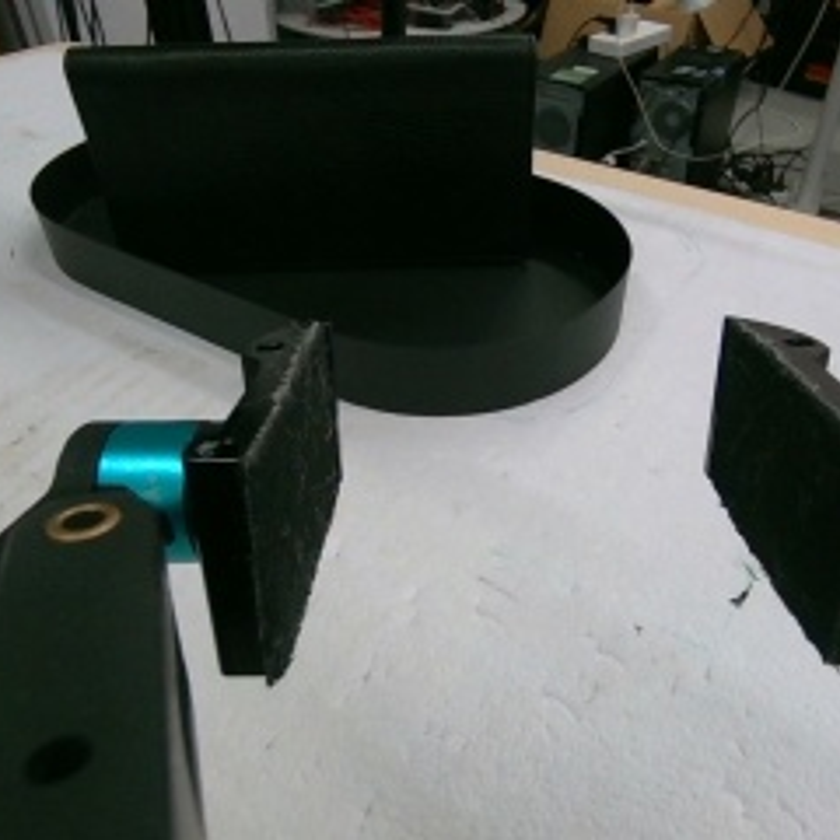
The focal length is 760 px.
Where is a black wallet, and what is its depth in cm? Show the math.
Position in the image: (292, 155)
Endpoints: (91, 162), (528, 149)
Apparent size = sqrt((528 - 91)^2 + (162 - 149)^2) = 437 px
Actual size ≈ 18.5 cm
Depth = focal length * actual size / apparent size = 760 * 18.5 / 437 = 32.2 cm
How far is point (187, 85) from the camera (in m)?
0.30
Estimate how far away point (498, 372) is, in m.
0.26
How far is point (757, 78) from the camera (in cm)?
234.4
